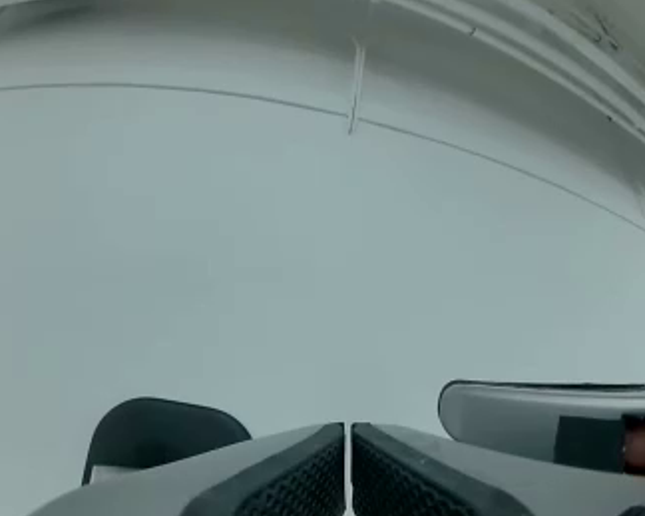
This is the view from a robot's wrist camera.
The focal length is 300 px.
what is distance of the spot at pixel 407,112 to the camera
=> Approx. 1.40 m
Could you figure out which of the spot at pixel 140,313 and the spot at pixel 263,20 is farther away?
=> The spot at pixel 263,20
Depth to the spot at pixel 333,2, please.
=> Approx. 1.68 m
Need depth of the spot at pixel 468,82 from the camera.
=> Approx. 1.61 m
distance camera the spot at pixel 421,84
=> Approx. 1.50 m
